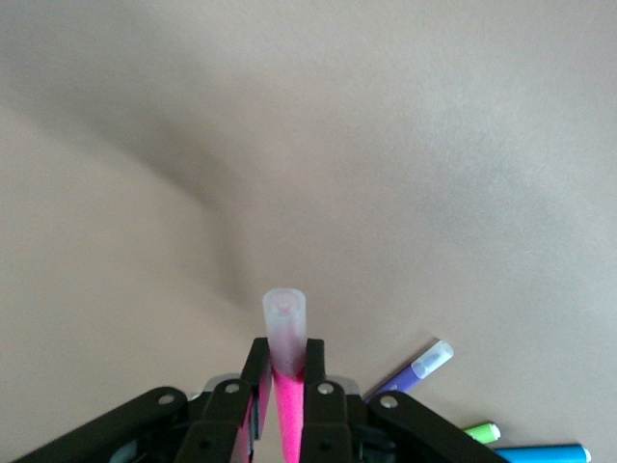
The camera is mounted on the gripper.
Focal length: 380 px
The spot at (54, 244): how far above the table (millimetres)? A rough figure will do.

0

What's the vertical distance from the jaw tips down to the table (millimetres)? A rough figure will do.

109

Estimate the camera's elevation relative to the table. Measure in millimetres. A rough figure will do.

215

